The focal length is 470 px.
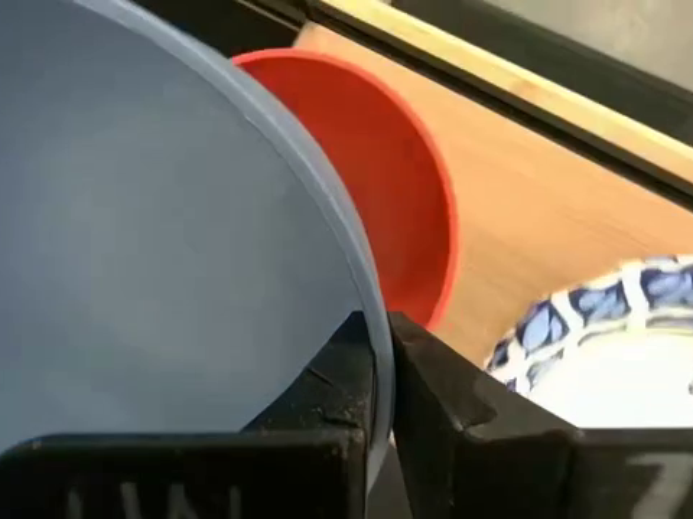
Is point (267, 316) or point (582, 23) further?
point (582, 23)

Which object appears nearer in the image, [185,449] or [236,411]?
[185,449]

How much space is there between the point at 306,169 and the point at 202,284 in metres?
0.064

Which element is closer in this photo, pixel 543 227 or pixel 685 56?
pixel 543 227

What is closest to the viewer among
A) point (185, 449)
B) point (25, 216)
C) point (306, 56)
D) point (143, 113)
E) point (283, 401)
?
point (185, 449)

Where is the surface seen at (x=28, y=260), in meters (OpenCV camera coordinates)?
(-0.091, 0.000, 0.133)

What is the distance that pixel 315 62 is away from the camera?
7.68 inches

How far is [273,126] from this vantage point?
7.5 centimetres

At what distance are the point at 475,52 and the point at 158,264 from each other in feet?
0.897

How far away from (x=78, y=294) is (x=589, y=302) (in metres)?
0.194

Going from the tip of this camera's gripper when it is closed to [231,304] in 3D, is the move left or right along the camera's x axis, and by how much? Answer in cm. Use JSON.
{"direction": "left", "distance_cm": 4.1}

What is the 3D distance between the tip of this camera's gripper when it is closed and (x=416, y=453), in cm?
3.5

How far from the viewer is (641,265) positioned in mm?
201

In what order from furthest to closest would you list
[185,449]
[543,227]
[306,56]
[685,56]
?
1. [685,56]
2. [543,227]
3. [306,56]
4. [185,449]

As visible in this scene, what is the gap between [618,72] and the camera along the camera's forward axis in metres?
0.595

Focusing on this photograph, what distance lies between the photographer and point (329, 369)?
76 millimetres

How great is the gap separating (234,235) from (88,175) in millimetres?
41

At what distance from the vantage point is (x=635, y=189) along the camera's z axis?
10.17 inches

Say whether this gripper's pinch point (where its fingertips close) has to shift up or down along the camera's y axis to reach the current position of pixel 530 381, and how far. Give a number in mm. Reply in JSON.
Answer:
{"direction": "down", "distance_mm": 38}

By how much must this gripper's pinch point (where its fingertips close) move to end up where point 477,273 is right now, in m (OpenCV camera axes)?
(0.068, -0.010, 0.170)

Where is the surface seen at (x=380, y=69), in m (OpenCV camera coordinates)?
(0.021, -0.119, 0.295)

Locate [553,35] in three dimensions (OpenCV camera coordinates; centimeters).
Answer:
(27.5, -29.8, 62.3)

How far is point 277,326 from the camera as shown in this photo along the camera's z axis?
0.124m

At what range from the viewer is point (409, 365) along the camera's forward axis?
3.09 inches

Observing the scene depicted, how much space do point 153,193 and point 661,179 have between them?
0.953 feet

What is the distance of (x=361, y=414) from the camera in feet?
0.209

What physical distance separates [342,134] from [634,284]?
14.3 cm
